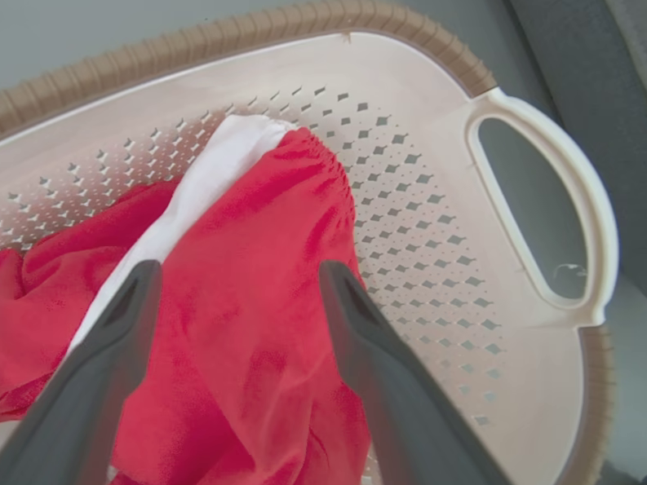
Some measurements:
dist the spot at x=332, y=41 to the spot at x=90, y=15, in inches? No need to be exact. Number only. 8
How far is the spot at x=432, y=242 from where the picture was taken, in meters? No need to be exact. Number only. 0.22
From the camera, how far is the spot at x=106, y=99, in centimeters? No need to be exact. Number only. 12
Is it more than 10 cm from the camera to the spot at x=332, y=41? Yes
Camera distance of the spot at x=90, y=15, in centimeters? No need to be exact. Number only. 25
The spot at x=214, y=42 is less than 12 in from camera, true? Yes
